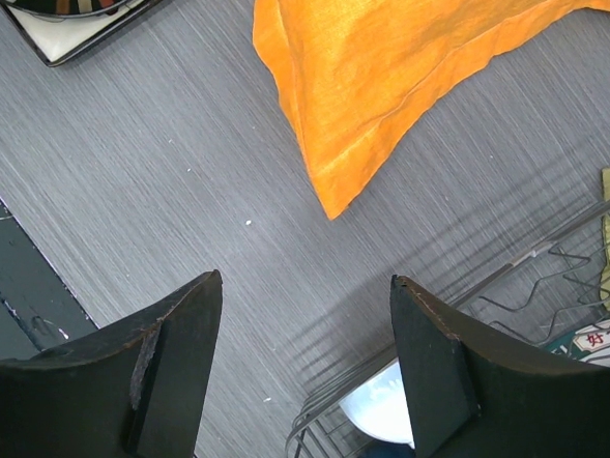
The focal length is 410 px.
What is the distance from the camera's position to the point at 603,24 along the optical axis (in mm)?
413

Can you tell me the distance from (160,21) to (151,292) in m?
0.274

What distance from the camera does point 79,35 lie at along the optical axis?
38.9cm

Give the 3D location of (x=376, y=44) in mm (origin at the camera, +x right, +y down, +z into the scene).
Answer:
(56, -144, 315)

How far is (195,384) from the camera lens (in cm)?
11.6

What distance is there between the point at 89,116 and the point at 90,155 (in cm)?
3.9

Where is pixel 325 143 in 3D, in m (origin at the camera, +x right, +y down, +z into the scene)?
(0.018, -0.074, 0.351)

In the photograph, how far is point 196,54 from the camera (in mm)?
410

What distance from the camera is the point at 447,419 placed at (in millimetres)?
84

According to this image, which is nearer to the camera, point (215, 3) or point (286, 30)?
point (286, 30)

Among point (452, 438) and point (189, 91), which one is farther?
point (189, 91)

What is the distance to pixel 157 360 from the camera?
0.089 metres

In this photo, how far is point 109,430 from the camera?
0.069 metres

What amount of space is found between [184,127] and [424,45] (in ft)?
0.784

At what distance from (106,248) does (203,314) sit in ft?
1.106

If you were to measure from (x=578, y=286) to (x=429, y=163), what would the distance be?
0.207m

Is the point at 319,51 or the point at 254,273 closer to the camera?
the point at 319,51

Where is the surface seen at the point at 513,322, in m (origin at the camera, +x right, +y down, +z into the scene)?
(0.220, 0.099, 0.421)

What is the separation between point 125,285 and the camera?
16.37 inches

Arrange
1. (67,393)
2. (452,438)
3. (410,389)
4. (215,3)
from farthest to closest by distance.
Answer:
(215,3) > (410,389) > (452,438) > (67,393)

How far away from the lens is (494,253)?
41.9 centimetres

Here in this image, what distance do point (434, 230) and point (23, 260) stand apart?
0.422m

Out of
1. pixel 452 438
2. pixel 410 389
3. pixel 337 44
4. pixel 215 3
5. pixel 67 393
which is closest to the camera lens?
pixel 67 393
